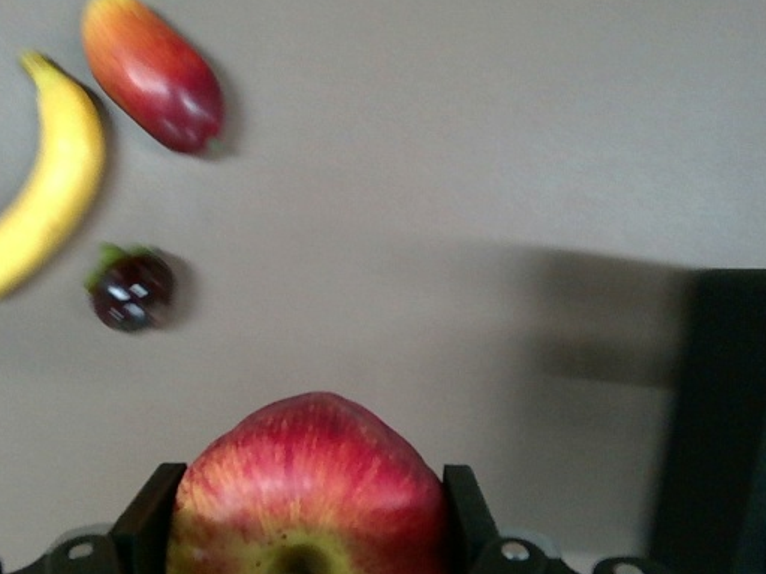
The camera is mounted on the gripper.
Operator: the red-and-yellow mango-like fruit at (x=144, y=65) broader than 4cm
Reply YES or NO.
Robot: YES.
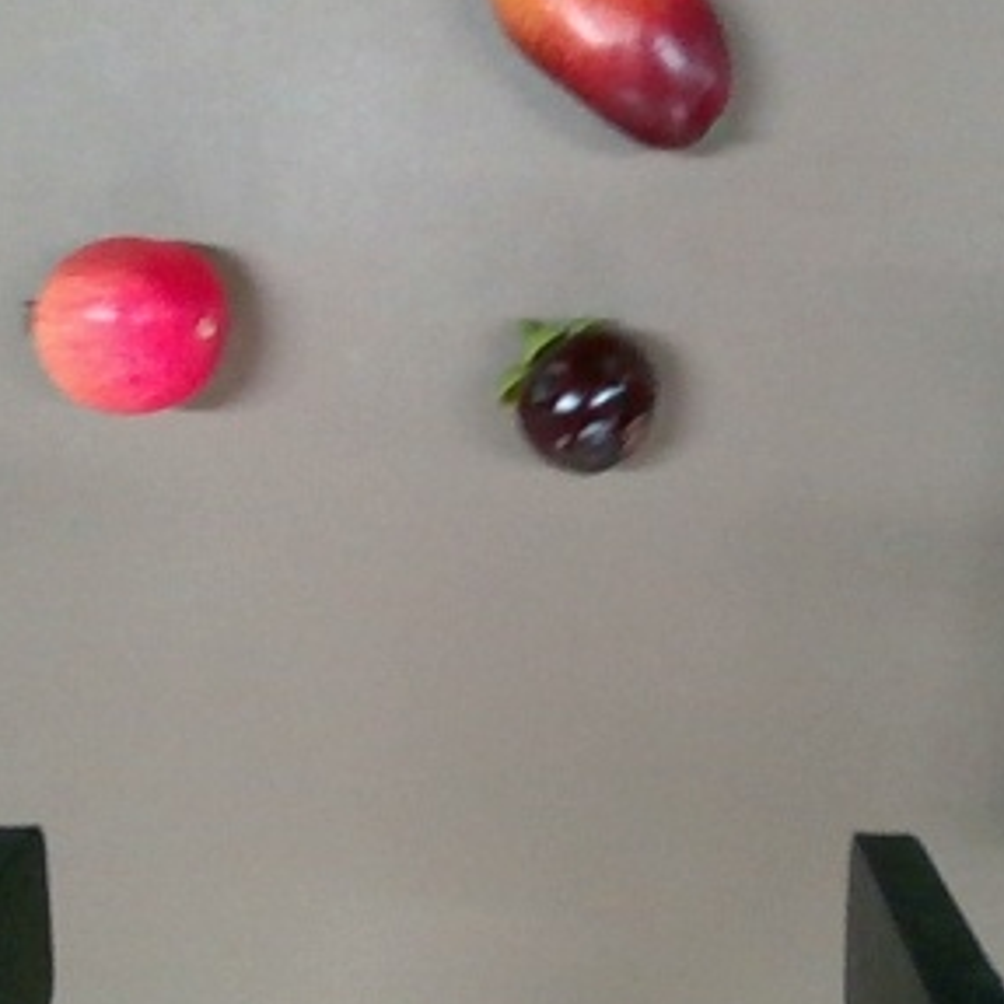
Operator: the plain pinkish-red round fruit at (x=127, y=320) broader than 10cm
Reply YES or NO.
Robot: NO.
